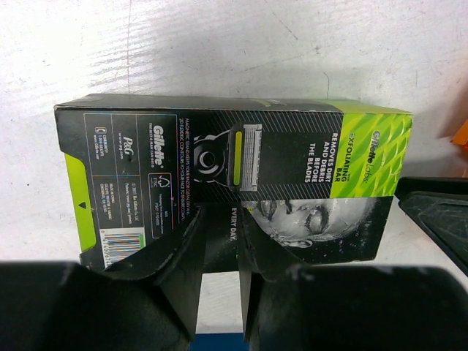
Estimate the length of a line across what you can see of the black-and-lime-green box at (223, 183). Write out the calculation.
True size ≈ 17.4 cm
Edges: (70, 181), (395, 187)
Size in the image = √((395 - 70)² + (187 - 181)²) = 325 px
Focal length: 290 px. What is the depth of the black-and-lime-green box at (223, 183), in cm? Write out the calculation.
Distance = focal length · true size / size in the image = 290 · 17.4 / 325 = 15.5 cm
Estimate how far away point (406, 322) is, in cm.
3.0
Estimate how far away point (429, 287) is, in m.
0.03
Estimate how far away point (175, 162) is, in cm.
13.9
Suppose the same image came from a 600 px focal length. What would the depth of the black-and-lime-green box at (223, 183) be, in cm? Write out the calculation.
Distance = focal length · true size / size in the image = 600 · 17.4 / 325 = 32.1 cm
